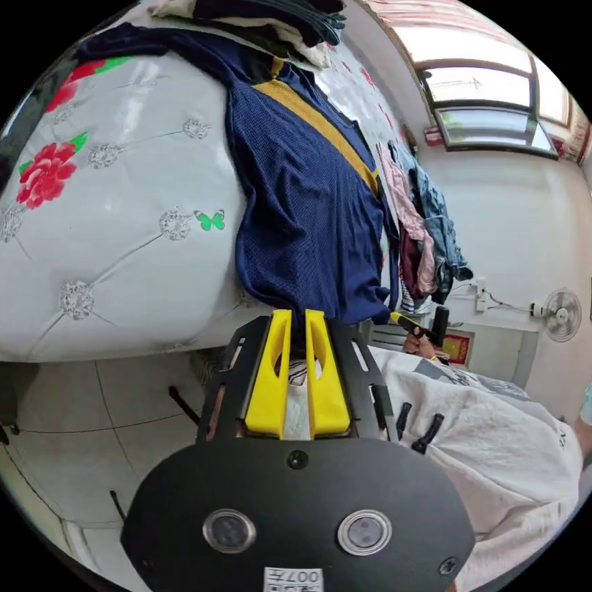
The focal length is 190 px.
Measured from the camera, is the point at (333, 450) farther than the point at (238, 150)? No
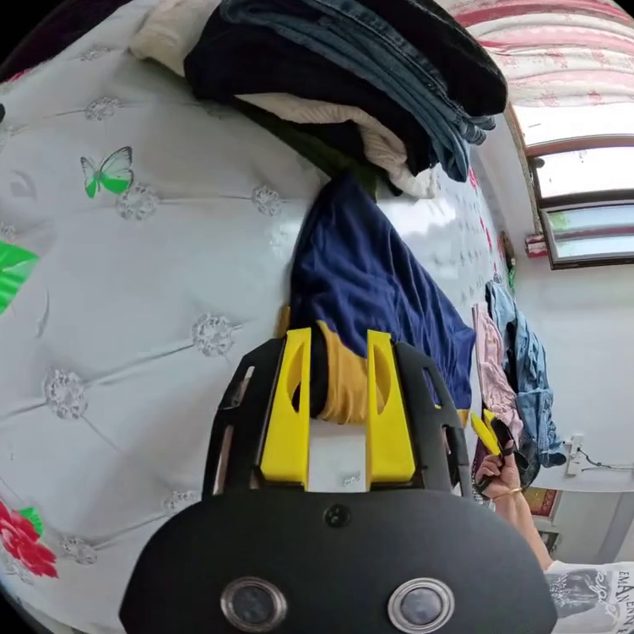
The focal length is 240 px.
Measured from the camera, is the point at (484, 251) farther than the point at (152, 468)? Yes
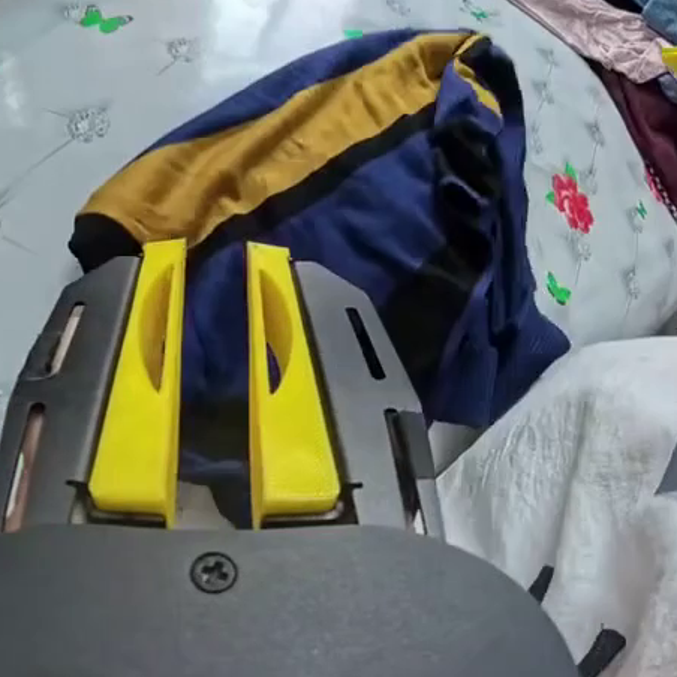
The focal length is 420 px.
Measured from the camera, is the point at (462, 143) farther than the point at (545, 240)? No
